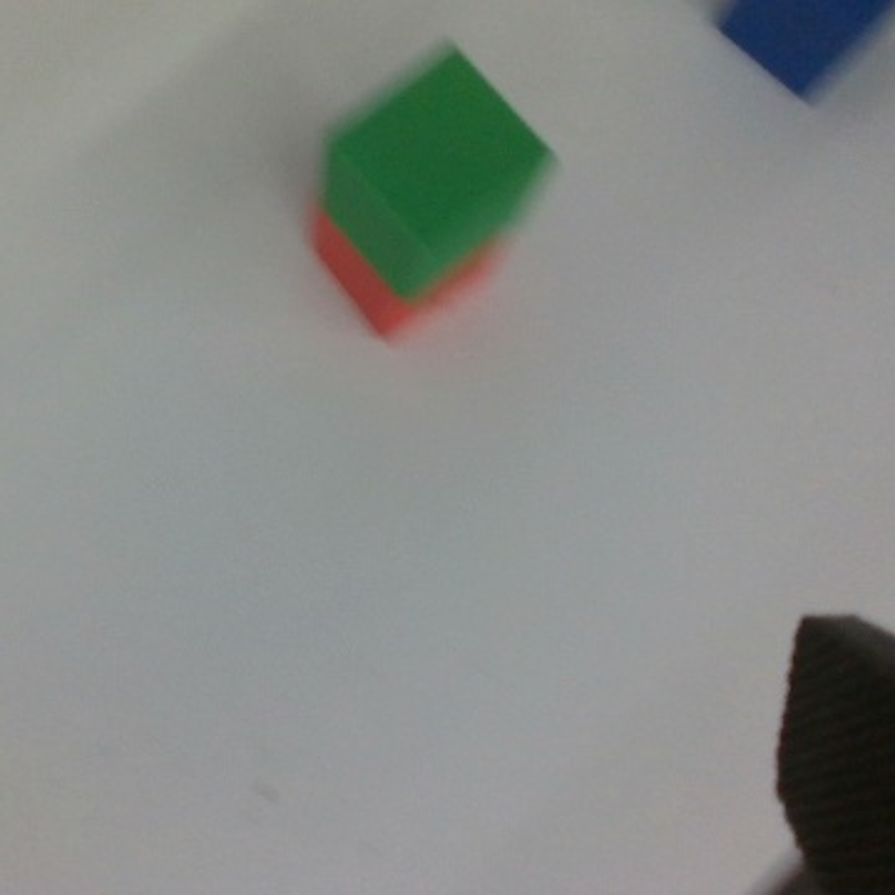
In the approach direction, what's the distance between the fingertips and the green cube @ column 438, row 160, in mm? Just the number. 256
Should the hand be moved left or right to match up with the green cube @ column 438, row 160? right
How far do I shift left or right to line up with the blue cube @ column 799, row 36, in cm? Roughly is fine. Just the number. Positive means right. 19
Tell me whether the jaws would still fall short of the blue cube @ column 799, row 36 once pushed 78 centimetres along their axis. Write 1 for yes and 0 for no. 0
